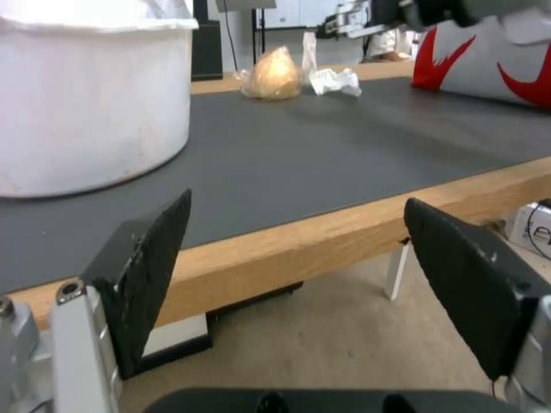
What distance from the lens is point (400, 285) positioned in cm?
134.9

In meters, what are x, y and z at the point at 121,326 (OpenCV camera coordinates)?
(-0.043, 0.025, 0.079)

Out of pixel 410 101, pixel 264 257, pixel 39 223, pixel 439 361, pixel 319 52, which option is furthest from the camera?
pixel 319 52

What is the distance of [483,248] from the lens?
86 mm

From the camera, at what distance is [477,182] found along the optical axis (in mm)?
241

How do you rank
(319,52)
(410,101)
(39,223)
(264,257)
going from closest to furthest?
(264,257) → (39,223) → (410,101) → (319,52)

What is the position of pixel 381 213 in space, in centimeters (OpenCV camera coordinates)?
(7.9, 0.3, 20.6)

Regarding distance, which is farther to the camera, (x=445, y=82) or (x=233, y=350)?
(x=233, y=350)

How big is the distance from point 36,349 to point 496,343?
0.128 meters

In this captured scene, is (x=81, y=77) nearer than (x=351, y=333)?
Yes

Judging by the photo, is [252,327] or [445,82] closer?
[445,82]

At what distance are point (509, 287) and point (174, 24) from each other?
9.37 inches

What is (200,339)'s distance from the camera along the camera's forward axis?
1.077 meters

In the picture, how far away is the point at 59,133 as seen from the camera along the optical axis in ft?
0.663

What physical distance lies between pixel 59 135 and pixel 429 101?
501 millimetres

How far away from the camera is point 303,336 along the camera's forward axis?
44.85 inches

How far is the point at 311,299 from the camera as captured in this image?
1.292m

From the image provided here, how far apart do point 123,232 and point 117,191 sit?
160 mm

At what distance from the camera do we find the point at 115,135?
0.722 ft

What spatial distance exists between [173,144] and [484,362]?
0.851 feet

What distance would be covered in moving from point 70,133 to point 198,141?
0.135m

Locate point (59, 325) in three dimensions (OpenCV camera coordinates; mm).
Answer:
(-52, 22, 67)

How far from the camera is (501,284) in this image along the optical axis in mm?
76
